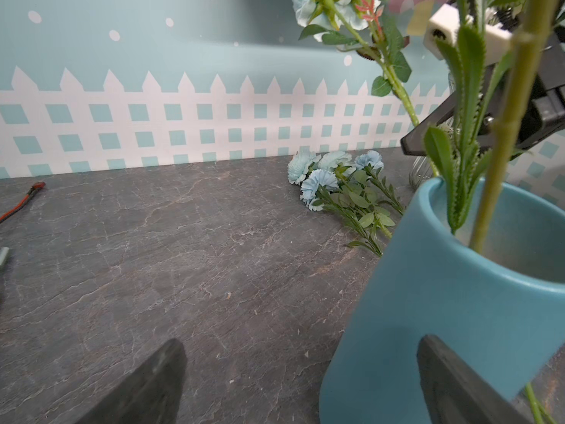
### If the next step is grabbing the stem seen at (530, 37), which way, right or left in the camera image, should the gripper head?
right

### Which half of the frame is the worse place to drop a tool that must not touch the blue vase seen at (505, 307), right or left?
right

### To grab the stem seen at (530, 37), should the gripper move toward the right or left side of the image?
right

